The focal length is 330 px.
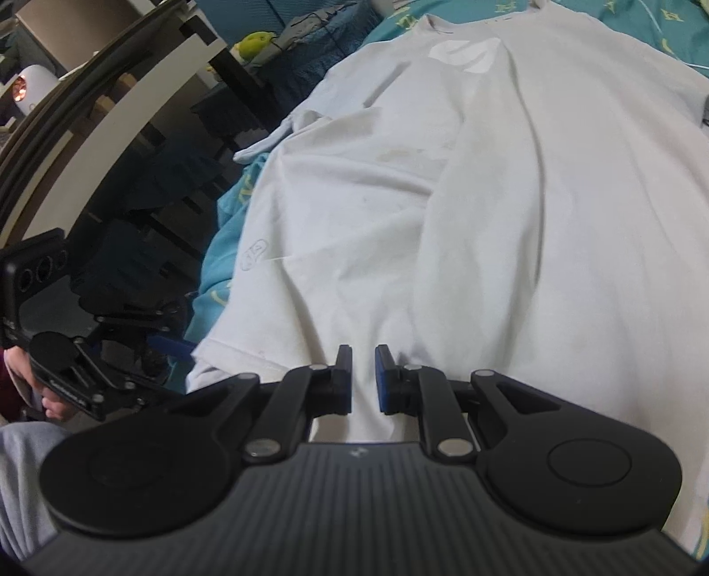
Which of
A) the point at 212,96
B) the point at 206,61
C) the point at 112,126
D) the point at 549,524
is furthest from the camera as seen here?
the point at 212,96

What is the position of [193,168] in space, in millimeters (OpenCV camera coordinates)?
(-632, -407, 1077)

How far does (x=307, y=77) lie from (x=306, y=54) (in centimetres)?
9.5

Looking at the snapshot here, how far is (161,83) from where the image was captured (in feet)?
1.72

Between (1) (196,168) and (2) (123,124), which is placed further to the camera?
(1) (196,168)

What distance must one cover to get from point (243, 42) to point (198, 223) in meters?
0.87

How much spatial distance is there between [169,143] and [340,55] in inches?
27.31

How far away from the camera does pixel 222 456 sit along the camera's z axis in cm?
5.2

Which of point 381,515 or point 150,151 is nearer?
point 381,515

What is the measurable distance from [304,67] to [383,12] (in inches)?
19.30

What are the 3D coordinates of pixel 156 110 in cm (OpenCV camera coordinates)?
(-43.4, -35.0, 53.3)

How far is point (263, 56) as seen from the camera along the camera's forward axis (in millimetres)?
911

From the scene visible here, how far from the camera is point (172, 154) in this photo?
3.289 feet

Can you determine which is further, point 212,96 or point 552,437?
point 212,96

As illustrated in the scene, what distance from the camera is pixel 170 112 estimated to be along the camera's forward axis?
1171mm

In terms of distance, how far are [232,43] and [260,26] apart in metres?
0.17

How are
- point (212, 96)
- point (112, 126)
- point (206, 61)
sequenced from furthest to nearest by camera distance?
1. point (212, 96)
2. point (206, 61)
3. point (112, 126)

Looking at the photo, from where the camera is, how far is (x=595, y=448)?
0.05 meters

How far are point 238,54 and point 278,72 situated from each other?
0.940 ft

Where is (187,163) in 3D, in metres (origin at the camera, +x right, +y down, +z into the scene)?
(-0.647, -0.418, 1.051)

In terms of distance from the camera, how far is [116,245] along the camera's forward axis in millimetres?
890

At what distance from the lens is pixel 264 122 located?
0.83 metres

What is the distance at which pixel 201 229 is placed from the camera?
4.582 feet
